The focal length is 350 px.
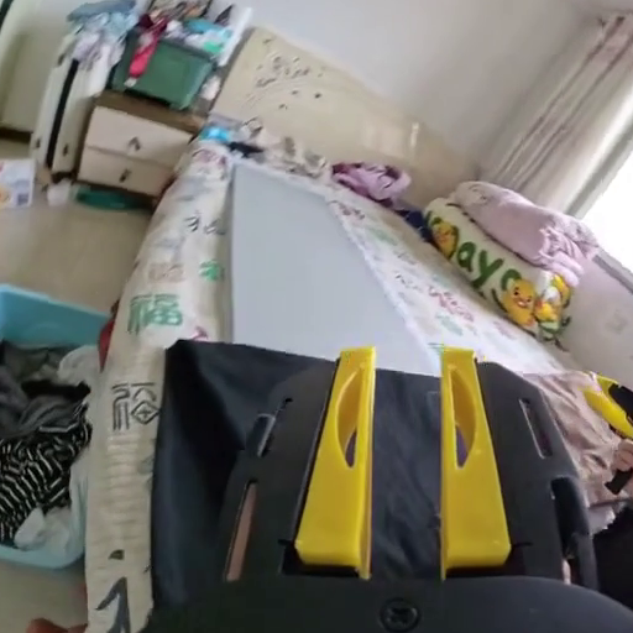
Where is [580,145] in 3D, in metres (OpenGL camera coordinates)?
(1.866, 1.358, -1.906)

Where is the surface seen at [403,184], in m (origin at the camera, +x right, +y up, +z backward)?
(0.610, 0.991, -2.439)

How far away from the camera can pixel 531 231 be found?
1.574 m

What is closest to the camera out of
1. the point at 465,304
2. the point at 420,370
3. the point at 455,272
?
the point at 420,370

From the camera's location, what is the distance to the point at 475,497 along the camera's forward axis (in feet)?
0.204

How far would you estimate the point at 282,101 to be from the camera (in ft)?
7.085

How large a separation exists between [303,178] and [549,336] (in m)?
1.789

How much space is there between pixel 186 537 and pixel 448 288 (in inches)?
60.59

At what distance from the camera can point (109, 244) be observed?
5.650 ft

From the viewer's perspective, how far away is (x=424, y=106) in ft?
8.047

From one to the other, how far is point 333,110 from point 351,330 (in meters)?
2.083

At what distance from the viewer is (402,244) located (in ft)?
6.066

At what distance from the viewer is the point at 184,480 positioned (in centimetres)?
38.6

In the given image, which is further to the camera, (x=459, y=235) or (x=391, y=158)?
(x=391, y=158)

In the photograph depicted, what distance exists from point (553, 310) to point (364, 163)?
1.719m

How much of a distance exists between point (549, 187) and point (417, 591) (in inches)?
113.46

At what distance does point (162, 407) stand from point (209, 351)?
0.120 metres

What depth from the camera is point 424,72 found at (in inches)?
88.93

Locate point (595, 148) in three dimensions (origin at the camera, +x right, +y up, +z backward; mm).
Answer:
(1957, 1325, -1838)

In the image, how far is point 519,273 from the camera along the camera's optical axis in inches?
64.25

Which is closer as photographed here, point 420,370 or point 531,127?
point 420,370

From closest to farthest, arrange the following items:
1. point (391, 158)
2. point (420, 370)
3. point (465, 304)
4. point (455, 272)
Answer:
point (420, 370) < point (465, 304) < point (455, 272) < point (391, 158)

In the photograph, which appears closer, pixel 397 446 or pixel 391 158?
pixel 397 446
